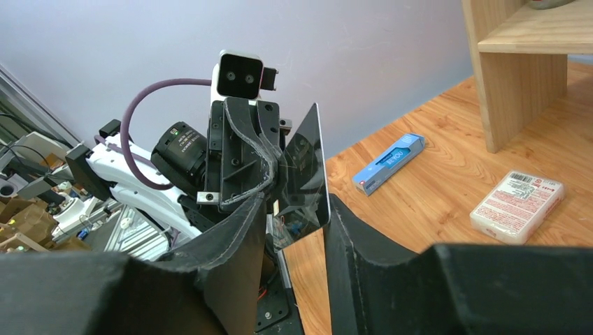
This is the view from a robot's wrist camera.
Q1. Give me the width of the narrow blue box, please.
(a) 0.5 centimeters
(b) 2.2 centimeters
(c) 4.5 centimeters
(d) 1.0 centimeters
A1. c

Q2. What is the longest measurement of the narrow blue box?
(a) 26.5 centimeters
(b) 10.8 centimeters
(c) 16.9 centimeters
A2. c

